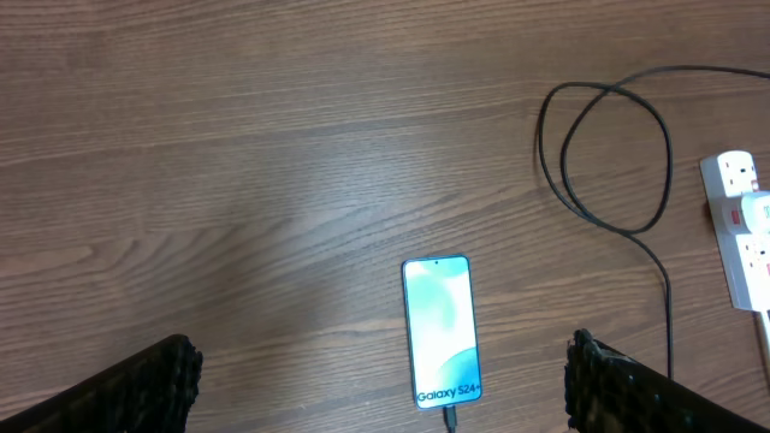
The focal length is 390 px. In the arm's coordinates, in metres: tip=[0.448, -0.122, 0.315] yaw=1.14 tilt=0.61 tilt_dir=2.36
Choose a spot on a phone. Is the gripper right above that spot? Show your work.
Phone: pixel (437, 276)
Spot straight below the gripper: (313, 281)
Offset right in the picture ≈ 0.132 m
Offset up in the picture ≈ 0.006 m
Picture right, in the arm's axes = (cos(yaw), sin(yaw)) = (cos(1.14), sin(1.14)) = (0.418, 0.909)
Picture up, in the arm's axes = (-sin(yaw), cos(yaw)) = (-0.909, 0.418)
Move = offset right × picture right + offset up × picture up = 0.132 × (0.418, 0.909) + 0.006 × (-0.909, 0.418) = (0.050, 0.122) m
Target = tip + move = (0.448, -0.122) + (0.050, 0.122) = (0.498, 0.000) m
Distance to move = √(0.050² + 0.122²) = 0.132 m
Lined up (within 0.02 m)? 0.132 ≥ 0.02, so no
